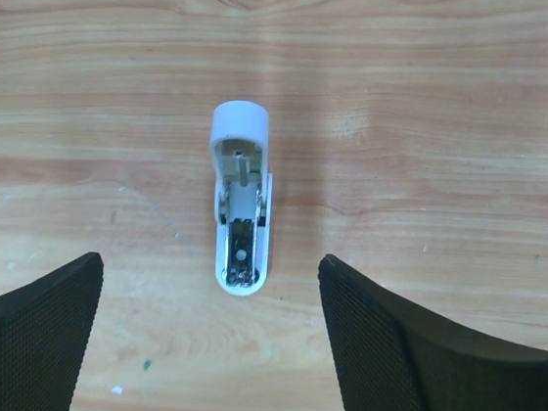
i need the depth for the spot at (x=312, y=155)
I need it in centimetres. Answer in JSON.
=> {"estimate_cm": 22.4}
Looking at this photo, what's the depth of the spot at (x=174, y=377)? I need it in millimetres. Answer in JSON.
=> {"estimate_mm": 239}
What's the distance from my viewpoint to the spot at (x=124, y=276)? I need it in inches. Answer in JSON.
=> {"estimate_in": 9.1}
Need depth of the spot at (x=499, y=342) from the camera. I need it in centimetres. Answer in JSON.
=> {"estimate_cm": 7.9}
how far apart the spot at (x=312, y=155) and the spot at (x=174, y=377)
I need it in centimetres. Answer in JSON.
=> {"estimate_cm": 14.9}
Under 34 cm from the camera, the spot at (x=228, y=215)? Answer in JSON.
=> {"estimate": true}
